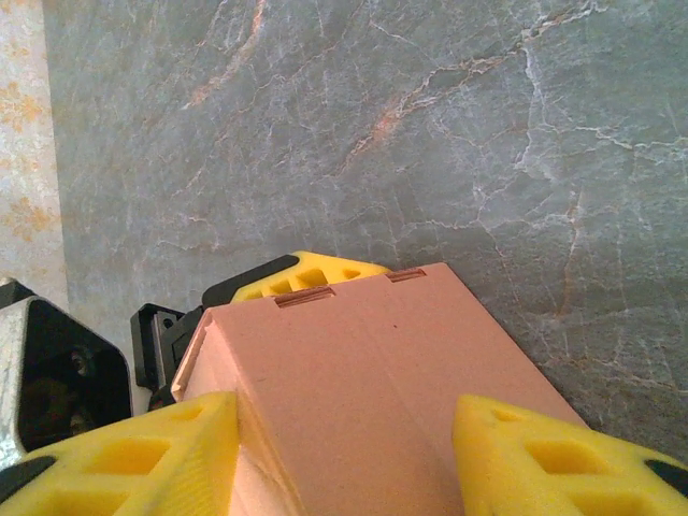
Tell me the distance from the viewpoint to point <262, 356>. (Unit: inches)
Approximately 3.7 inches.
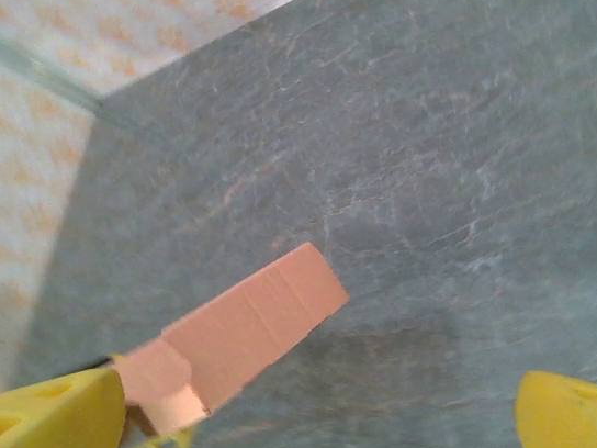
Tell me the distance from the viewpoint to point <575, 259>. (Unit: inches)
Approximately 10.5 inches.
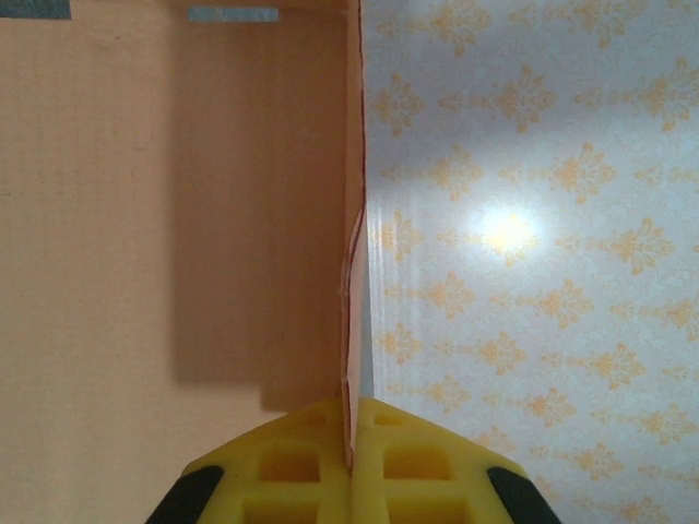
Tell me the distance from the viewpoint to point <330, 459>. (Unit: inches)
Approximately 2.8 inches.
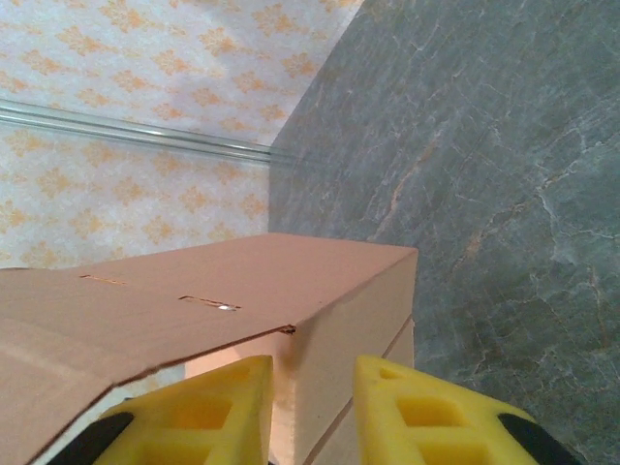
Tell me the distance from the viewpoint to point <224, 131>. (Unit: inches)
Approximately 30.9 inches.
